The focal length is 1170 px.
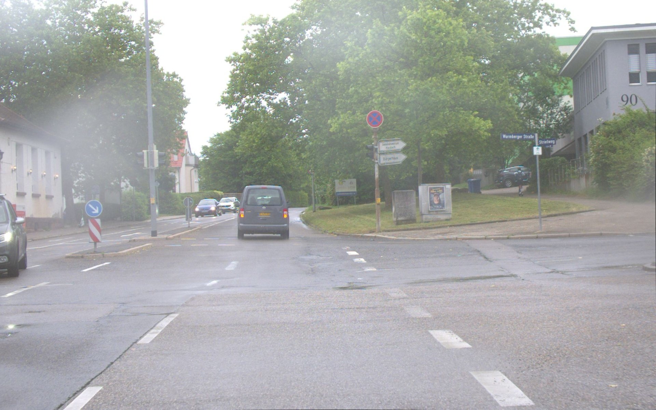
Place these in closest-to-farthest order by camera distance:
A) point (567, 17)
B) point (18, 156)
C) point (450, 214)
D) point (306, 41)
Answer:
point (450, 214)
point (18, 156)
point (306, 41)
point (567, 17)

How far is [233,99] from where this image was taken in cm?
6479

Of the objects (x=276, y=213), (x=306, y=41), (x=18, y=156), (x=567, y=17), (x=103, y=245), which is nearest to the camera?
(x=103, y=245)

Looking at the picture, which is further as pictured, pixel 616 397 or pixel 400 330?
pixel 400 330

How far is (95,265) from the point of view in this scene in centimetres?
2788

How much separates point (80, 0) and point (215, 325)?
6249 cm

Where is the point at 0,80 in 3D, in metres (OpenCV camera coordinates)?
(-19.23, -7.08, 69.17)

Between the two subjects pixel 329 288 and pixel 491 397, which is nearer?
pixel 491 397

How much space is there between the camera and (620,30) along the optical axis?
57794mm

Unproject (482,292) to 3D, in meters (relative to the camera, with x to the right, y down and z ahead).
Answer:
(2.43, 1.41, 18.07)

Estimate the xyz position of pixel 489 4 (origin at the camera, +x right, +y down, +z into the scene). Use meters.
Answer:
(10.25, -12.23, 73.55)

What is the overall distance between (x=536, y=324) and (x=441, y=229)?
28080 mm

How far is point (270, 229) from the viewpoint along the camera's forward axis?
126ft

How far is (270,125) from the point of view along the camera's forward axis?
6572 centimetres

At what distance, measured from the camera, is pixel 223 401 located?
348 inches

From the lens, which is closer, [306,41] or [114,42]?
[306,41]

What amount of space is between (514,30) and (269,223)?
4063 centimetres

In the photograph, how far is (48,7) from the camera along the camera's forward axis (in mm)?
76332

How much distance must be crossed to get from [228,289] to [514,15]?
6061 centimetres

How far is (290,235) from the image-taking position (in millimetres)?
39336

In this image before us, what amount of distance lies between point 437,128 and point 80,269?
24823mm

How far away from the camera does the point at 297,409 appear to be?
8379mm

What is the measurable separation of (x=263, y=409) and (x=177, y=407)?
666 millimetres
